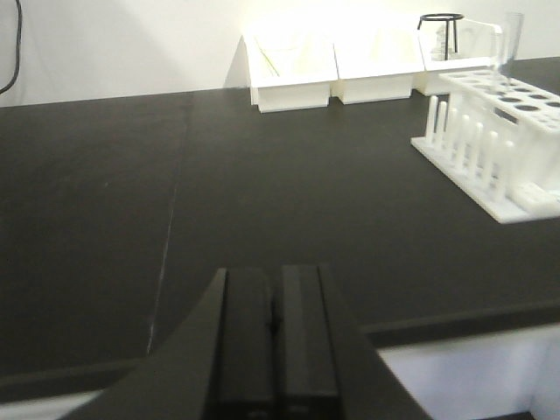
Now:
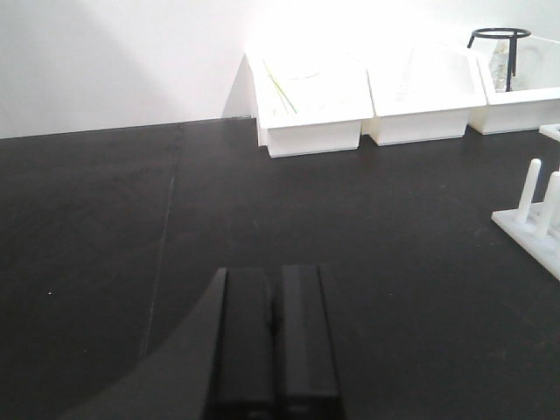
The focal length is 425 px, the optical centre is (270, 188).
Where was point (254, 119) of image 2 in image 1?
[248, 88]
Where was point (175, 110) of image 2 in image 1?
[186, 81]
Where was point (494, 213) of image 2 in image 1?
[412, 139]
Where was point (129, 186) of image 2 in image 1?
[154, 130]
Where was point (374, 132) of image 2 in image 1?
[341, 94]
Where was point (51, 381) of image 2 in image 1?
[116, 221]
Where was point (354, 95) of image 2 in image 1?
[324, 64]
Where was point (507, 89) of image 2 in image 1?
[444, 60]
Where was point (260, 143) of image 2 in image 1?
[252, 103]
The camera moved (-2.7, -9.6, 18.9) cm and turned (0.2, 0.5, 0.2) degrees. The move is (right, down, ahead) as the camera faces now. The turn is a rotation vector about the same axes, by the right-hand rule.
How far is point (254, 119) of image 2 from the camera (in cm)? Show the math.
Same point in image 1: (248, 88)
Lens distortion: small
Without the rotation = (248, 88) rotated by (-0.2, -0.5, -0.2) degrees = (244, 90)
Disparity in y = 90 - 119 = -29 px
Pixels from centre = 90 - 188 = -98 px
Depth = (focal length * move down - pixels from centre * move ahead) / disparity = (425 * (-9.6) - (-98) * 18.9) / (-29) = (-4080 - (-1852.2)) / (-29) = -2227.8 / (-29) = 76.8 cm
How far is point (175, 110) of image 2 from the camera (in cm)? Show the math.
Same point in image 1: (186, 81)
Lens distortion: small
Without the rotation = (186, 81) rotated by (-0.2, -0.5, -0.2) degrees = (182, 83)
Disparity in y = 83 - 110 = -27 px
Pixels from centre = 83 - 188 = -105 px
Depth = (focal length * move down - pixels from centre * move ahead) / disparity = (425 * (-9.6) - (-105) * 18.9) / (-27) = (-4080 - (-1984.5)) / (-27) = -2095.5 / (-27) = 77.6 cm
